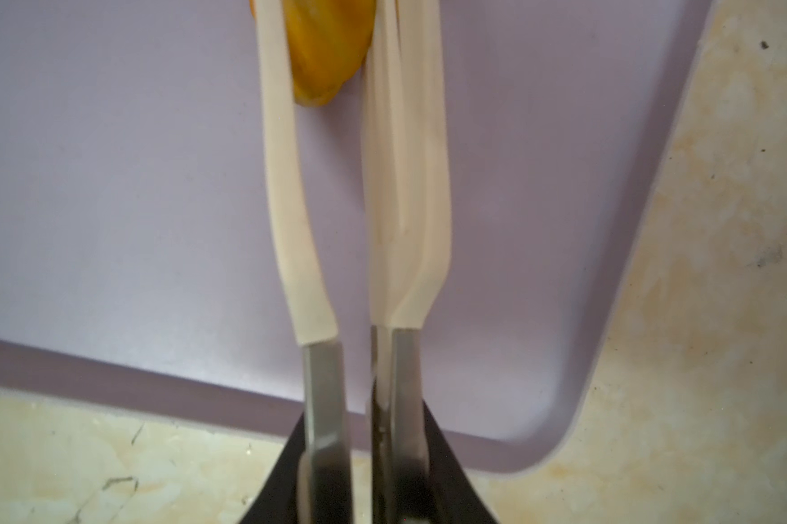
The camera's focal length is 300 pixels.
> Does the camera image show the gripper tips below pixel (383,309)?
Yes.
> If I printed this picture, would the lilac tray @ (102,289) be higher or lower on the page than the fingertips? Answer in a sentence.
The lilac tray @ (102,289) is higher in the picture.
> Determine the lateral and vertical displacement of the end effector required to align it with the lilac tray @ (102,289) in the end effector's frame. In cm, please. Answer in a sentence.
The sideways and vertical offset from the gripper's axis to the lilac tray @ (102,289) is 9.1 centimeters left and 2.7 centimeters up.
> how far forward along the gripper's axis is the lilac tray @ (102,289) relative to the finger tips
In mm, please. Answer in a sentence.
The fingertips would draw even with the lilac tray @ (102,289) after a forward move of 30 millimeters.
